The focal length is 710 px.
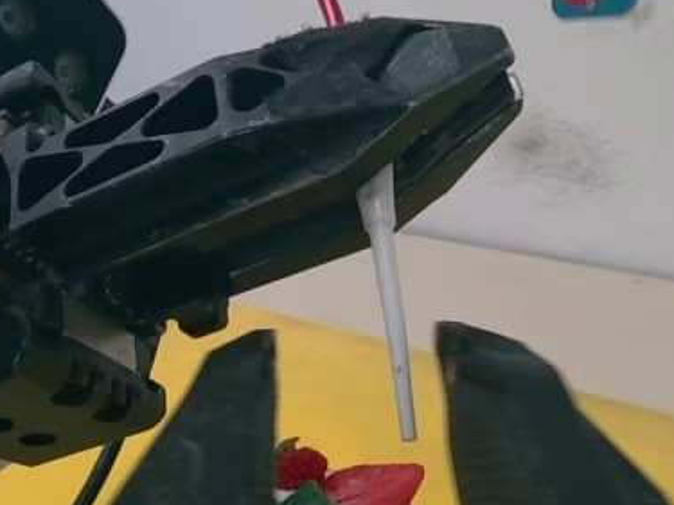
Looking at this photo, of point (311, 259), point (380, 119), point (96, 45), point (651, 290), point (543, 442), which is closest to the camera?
point (543, 442)

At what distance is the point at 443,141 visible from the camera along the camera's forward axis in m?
0.107

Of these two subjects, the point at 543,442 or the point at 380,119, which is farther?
the point at 380,119

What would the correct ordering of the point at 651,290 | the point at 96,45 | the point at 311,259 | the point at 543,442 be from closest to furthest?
the point at 543,442, the point at 311,259, the point at 96,45, the point at 651,290

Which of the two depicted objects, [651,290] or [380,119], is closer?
[380,119]

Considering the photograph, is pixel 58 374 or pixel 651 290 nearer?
pixel 58 374

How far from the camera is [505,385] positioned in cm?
7.8

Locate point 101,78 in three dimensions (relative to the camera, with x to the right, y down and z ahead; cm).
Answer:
(-5.7, -4.2, 16.7)

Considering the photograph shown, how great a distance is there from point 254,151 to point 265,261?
31 mm

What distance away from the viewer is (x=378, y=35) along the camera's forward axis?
102 millimetres

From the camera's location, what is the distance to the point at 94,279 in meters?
0.109

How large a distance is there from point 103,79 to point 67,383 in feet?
0.296

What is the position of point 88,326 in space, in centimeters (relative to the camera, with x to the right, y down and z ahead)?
(-4.1, 1.2, 11.2)

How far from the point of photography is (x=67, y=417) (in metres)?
0.110

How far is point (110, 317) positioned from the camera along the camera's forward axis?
0.119 m

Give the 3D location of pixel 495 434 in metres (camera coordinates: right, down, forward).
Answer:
(0.016, 0.019, 0.073)

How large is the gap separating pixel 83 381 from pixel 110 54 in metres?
0.094

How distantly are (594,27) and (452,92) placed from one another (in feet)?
2.015

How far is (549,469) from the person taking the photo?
0.219 ft

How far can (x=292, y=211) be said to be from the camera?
10.3 centimetres

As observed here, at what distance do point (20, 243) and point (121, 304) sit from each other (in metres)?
0.022

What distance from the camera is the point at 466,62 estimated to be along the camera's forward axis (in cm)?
9.9

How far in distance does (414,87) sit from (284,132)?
0.062 ft
